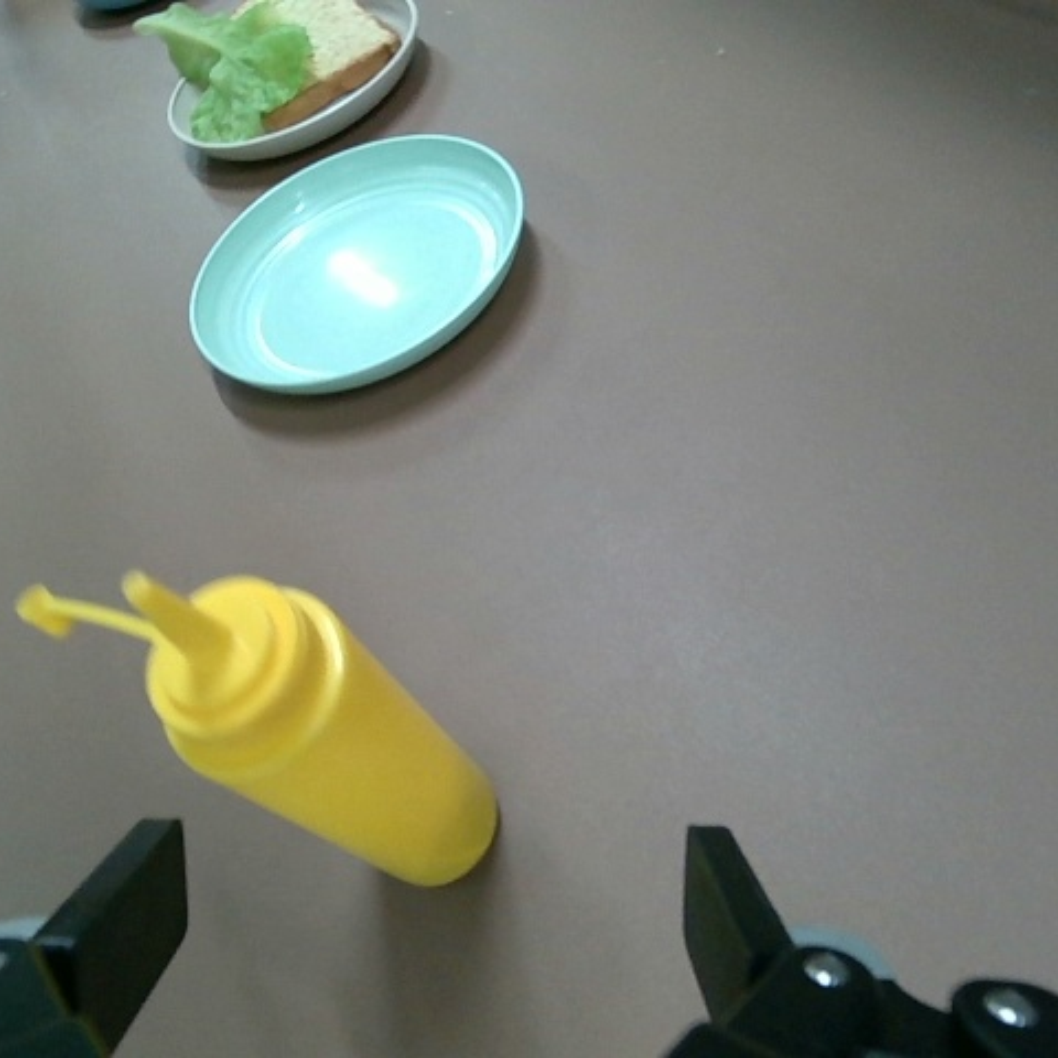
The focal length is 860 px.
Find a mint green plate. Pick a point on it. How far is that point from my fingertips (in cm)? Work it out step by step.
Where the fingertips would meet: at (442, 843), depth: about 16.4 cm
Mint green plate: at (369, 258), depth: about 49.4 cm
Ahead = object depth - fingertip depth = 49.4 - 16.4 = 33.0 cm
Right of the fingertips: about -6.5 cm
Down from the fingertips: about -21.9 cm
Straight-line distance = sqrt(ahead^2 + right^2 + down^2) = sqrt(33.0^2 + (-6.5)^2 + (-21.9)^2) = 40.1 cm
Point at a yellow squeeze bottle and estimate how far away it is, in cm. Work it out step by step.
Pixel: (270, 699)
Opposite edges: (208, 775), (342, 623)
Size in pixels = sqrt((342 - 208)^2 + (775 - 623)^2) = 203 px
True size: about 4.4 cm
Depth = focal length * true size / size in pixels = 860 * 4.4 / 203 = 18.6 cm
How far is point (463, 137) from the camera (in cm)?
54.5
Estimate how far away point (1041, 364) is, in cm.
33.9
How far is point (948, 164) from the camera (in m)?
0.412
